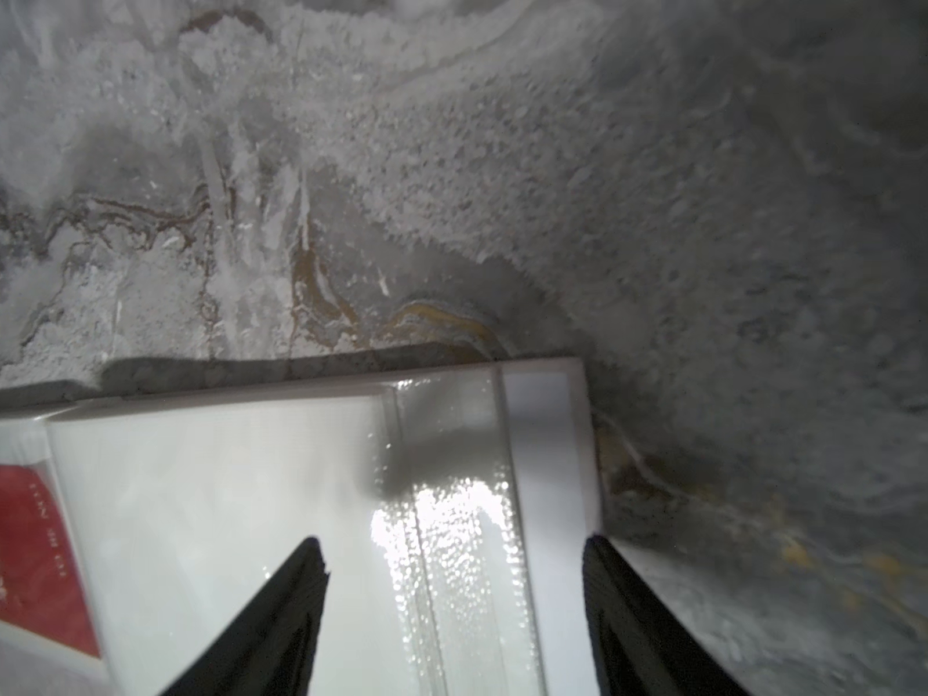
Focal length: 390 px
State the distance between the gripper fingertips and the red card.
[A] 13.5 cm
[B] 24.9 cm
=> B
